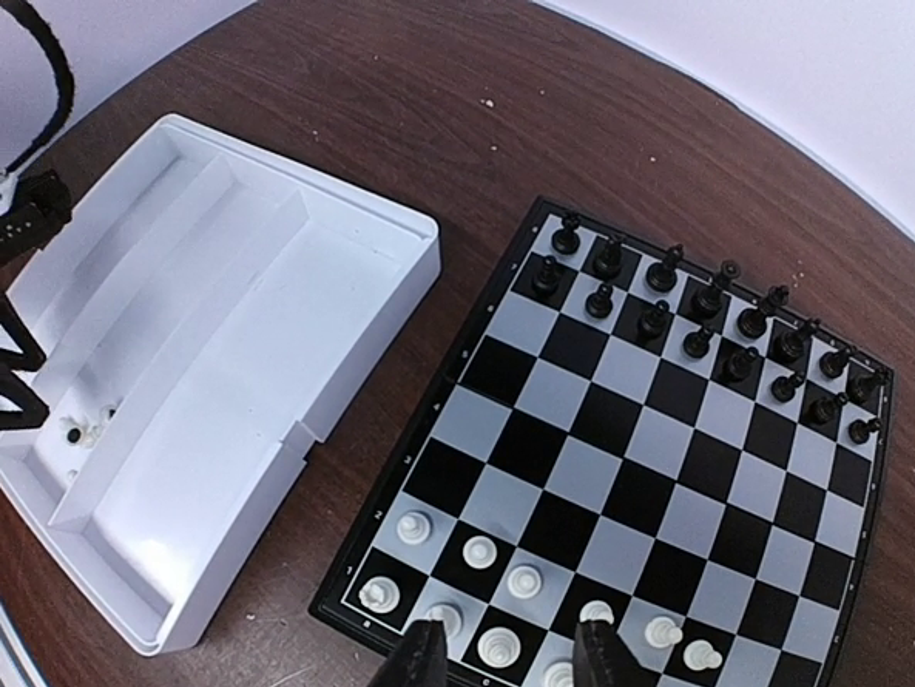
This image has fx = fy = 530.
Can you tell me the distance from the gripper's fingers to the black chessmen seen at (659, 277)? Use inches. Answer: 9.9 inches.
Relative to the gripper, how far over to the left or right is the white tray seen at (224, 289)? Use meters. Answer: 0.170 meters to the left.
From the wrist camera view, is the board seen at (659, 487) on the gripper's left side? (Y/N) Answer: N.
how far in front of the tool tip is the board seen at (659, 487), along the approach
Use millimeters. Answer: 150 millimeters.
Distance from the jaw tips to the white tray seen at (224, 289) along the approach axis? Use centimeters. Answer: 21.7 centimeters.
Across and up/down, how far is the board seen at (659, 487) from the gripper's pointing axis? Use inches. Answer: 3.1 inches to the right, 2.9 inches down.
